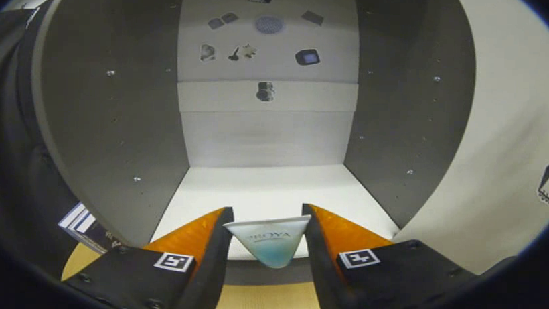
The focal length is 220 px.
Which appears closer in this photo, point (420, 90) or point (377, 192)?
point (420, 90)

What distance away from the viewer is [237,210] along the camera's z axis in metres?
0.365

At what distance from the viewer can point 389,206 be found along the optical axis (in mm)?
336

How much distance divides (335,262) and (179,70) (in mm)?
455

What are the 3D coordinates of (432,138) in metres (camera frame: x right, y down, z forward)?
(0.203, -0.018, 0.228)

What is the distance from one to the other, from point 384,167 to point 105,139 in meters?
0.416

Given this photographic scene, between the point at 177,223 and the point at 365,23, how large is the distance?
0.547 m

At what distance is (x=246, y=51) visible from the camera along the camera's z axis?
38.9 centimetres

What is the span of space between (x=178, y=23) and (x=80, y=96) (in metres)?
0.318

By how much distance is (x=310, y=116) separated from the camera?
0.467 metres

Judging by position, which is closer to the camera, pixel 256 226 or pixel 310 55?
pixel 256 226

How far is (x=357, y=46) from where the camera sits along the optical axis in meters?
0.397

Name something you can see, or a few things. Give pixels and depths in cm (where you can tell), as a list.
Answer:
- white cabinet door [509, 107]
- white back wall [268, 133]: 47.7 cm
- pale blue-and-white tube [270, 242]
- white cabinet floor [268, 190]: 42.9 cm
- striped label [84, 223]
- open cabinet [114, 107]: 19.8 cm

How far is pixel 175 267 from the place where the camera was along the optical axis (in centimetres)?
6.5

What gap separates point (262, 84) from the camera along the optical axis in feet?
1.394

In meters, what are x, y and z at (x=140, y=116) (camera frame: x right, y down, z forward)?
(-0.190, -0.058, 0.265)

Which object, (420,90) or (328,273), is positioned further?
(420,90)

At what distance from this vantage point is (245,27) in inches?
14.35
